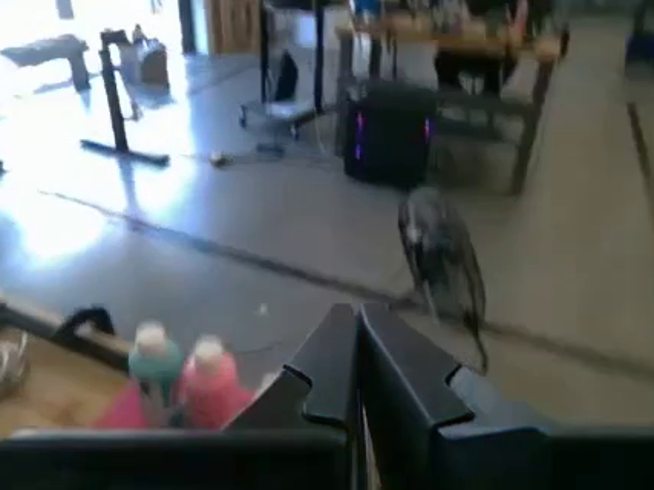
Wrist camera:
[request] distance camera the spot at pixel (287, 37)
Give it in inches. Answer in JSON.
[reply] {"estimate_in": 154.8}
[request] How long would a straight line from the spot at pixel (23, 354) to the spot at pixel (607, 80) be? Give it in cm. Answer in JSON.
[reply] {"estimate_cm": 659.9}
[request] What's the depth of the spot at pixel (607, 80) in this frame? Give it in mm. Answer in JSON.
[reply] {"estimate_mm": 5742}
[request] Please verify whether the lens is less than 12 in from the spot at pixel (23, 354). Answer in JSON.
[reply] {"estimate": false}
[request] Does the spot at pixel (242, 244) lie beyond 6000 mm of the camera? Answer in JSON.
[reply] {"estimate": false}
